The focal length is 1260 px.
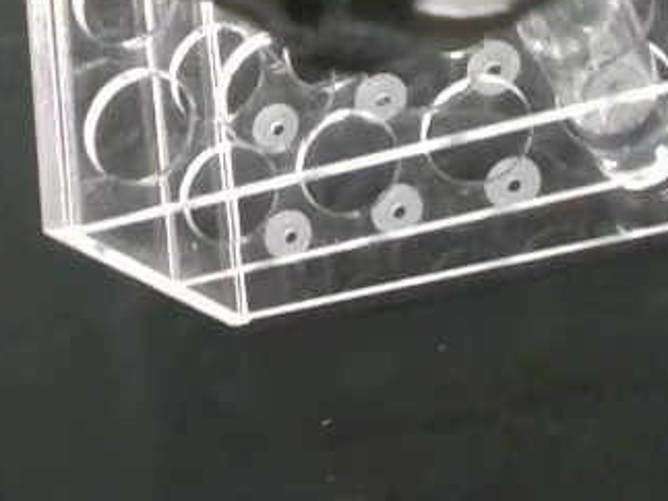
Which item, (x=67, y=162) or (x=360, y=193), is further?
(x=360, y=193)

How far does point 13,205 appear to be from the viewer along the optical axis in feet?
0.96

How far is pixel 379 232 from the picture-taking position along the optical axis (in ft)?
0.86

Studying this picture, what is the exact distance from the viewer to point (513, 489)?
241 mm

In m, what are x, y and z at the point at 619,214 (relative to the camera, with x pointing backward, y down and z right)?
(-0.248, -0.007, 0.055)

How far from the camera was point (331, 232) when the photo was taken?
26.4 centimetres

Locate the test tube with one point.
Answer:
(615, 112)

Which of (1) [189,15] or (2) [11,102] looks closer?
(1) [189,15]

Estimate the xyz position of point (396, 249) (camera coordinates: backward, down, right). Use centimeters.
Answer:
(-26.0, 0.0, 1.3)

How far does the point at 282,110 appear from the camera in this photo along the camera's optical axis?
0.27 m

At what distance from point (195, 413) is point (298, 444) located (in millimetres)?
25

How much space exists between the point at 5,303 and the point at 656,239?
0.14 metres

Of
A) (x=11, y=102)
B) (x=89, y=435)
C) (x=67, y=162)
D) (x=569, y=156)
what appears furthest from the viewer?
(x=11, y=102)

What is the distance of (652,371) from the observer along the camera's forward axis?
9.40 inches

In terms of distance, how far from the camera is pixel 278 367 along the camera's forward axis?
0.26 metres

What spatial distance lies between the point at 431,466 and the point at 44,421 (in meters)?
0.09

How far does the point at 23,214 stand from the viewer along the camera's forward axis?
0.959 feet

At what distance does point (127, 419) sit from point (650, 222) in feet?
0.38
